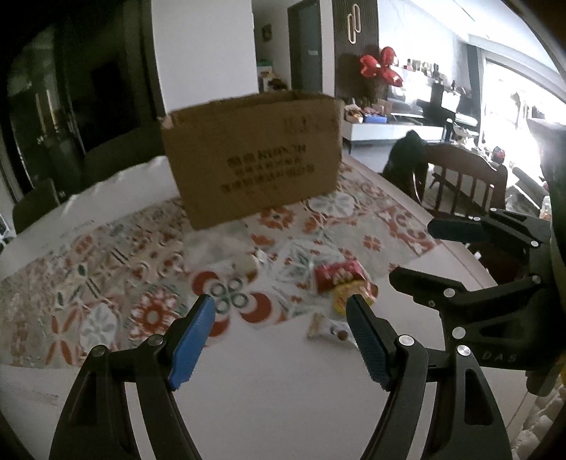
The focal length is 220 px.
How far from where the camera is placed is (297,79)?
8.845ft

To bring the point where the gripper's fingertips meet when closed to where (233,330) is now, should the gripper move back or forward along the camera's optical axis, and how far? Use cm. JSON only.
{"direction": "forward", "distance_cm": 5.9}

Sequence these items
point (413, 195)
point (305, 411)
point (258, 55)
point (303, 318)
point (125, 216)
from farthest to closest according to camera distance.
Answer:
point (258, 55) → point (413, 195) → point (125, 216) → point (303, 318) → point (305, 411)

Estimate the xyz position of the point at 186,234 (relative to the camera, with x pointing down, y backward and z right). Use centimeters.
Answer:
(-0.9, -29.1, -13.3)

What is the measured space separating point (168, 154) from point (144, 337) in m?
0.20

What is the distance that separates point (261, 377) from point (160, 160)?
60.6cm

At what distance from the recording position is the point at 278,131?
0.778ft

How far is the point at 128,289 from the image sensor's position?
223 mm

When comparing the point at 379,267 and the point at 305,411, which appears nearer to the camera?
the point at 305,411

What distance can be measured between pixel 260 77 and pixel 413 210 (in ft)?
12.95

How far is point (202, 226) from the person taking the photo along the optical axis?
289mm

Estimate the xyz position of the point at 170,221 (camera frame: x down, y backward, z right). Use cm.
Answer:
(-3.1, -31.5, -17.5)

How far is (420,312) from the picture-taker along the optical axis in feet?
0.61

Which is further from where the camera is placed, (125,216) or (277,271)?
(125,216)

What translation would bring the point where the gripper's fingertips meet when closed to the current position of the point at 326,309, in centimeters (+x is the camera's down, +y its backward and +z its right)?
(3.2, -7.0, 4.5)

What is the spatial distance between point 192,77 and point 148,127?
0.71 m

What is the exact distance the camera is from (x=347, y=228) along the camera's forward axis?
0.924 feet

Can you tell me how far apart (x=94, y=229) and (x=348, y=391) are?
0.49 meters

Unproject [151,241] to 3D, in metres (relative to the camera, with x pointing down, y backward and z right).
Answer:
(0.001, -0.286, -0.194)

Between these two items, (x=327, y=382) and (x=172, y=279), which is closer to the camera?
(x=327, y=382)

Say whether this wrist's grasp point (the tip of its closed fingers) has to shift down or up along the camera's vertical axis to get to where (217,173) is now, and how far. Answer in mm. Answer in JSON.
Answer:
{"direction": "up", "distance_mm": 115}

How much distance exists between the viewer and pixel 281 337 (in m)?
0.18

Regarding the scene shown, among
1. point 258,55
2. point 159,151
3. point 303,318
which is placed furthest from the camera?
point 258,55

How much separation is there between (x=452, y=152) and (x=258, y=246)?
1.692 feet

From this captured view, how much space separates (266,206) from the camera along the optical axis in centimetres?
31.2

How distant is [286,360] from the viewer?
0.17 m

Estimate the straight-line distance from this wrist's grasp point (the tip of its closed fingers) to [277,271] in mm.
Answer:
107
